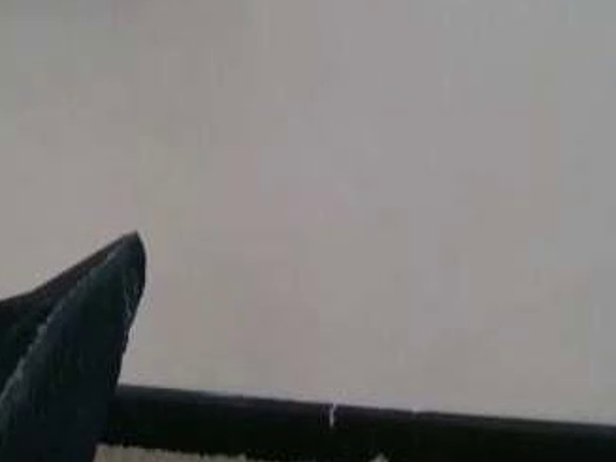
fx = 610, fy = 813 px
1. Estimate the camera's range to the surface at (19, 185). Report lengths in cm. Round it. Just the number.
51
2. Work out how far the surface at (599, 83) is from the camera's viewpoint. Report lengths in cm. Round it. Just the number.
44
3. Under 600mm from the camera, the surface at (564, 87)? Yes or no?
Yes.
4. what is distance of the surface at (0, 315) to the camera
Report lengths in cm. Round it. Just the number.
9
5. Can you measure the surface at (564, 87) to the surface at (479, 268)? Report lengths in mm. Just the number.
127
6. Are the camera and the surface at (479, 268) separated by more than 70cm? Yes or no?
No.
